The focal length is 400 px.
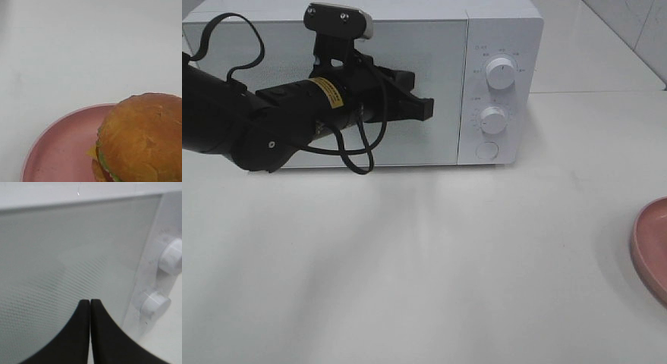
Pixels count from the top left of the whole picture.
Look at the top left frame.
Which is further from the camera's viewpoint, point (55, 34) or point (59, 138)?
point (55, 34)

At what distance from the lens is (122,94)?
506mm

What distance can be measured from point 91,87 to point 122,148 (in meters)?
0.184

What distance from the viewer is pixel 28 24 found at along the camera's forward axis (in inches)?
23.72

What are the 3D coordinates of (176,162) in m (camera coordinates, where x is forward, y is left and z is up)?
(0.327, -0.068, -0.058)

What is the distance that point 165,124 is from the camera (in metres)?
0.337

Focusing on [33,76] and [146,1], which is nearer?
[33,76]

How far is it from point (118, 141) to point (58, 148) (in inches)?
4.03

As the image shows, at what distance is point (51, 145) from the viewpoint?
42.2 cm

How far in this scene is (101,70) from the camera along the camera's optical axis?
0.536 m

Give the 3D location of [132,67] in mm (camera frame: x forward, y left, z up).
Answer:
(545, -55, 32)

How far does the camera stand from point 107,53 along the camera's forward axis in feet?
1.847

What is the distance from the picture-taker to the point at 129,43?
58.2 cm

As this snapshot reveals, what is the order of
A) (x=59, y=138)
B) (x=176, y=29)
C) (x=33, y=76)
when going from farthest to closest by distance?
(x=176, y=29), (x=33, y=76), (x=59, y=138)

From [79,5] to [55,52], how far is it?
0.122 m

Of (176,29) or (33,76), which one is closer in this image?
(33,76)

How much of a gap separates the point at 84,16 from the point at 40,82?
0.533 ft

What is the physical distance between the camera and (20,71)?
526 mm

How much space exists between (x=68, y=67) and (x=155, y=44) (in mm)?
133

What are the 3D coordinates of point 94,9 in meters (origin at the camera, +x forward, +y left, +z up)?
(0.641, -0.006, 0.129)

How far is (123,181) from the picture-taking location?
34.6cm

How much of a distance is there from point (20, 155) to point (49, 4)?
0.997ft

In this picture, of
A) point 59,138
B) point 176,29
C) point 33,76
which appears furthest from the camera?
point 176,29
